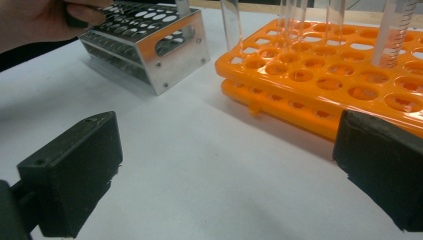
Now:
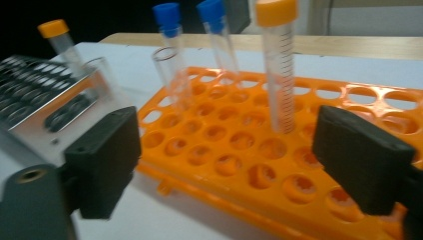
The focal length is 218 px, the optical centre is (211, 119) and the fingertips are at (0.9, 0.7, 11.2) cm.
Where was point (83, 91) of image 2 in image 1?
[184, 27]
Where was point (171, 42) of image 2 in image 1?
out of view
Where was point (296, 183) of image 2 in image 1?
[395, 100]
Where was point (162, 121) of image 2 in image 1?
[260, 53]
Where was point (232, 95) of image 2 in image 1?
[330, 39]
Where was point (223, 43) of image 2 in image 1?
out of view
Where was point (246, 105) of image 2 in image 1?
[345, 47]
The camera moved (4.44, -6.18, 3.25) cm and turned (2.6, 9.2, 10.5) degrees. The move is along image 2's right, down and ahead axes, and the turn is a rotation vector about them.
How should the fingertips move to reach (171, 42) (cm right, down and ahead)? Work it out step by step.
Same point in image 1: out of view, so can't triangulate
Estimated depth ≈ 16.0 cm
Right of the camera = (x − centre x) × depth ÷ focal length = (171 − 211) × 16.0 ÷ 218 = -2.9 cm
Down from the camera = (y − centre y) × depth ÷ focal length = (42 − 119) × 16.0 ÷ 218 = -5.7 cm
From the fingertips = (right, down, depth) − fingertips = (-2.9, -5.7, 16.0) − (0.9, 0.7, 11.2) = (-3.8, -6.4, 4.8) cm
Would closing now pinch that exact spot? no
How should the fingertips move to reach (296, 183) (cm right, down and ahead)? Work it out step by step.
Same point in image 1: (395, 100)
Lens distortion: small
Without the rotation = (395, 100) rotated by (-2.6, -9.2, -10.5) degrees = (336, 85)
Shift in y = 85 − 183 = -98 px
Pixels from centre = 85 − 119 = -34 px
Depth = (focal length × move down − pixels from centre × move ahead) ÷ shift = (218 × (-6.18) − (-34) × 3.25) ÷ (-98) = (-1347.24 − (-110.5)) ÷ (-98) = -1236.74 ÷ (-98) = 12.6 cm
Right of the camera = (x − centre x) × depth ÷ focal length = (296 − 211) × 12.6 ÷ 218 = 4.9 cm
Down from the camera = (y − centre y) × depth ÷ focal length = (183 − 119) × 12.6 ÷ 218 = 3.7 cm
From the fingertips = (right, down, depth) − fingertips = (4.9, 3.7, 12.6) − (0.9, 0.7, 11.2) = (4.0, 3.0, 1.4) cm
Would closing now pinch that exact spot? no
